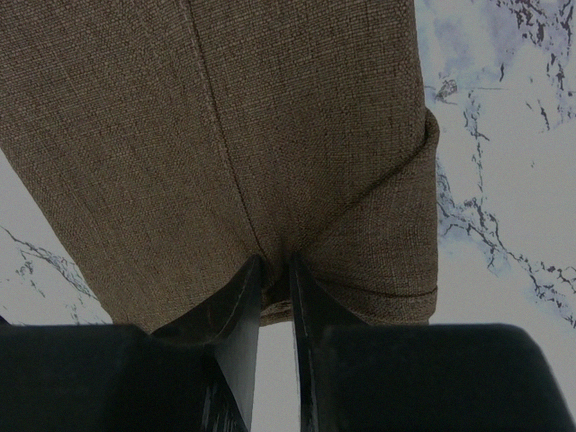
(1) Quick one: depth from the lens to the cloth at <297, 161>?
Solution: Roughly 12.1 cm
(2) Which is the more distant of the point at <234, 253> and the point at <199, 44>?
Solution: The point at <234, 253>
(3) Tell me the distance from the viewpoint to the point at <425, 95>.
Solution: Roughly 11.4 cm
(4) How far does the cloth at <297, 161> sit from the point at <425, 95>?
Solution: Roughly 4.7 cm
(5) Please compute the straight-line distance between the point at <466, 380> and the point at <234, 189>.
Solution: Roughly 10.6 cm
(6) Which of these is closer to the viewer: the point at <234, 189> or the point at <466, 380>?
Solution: The point at <466, 380>
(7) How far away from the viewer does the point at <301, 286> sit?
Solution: Roughly 10.8 cm
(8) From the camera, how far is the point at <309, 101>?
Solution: Roughly 11.0 cm
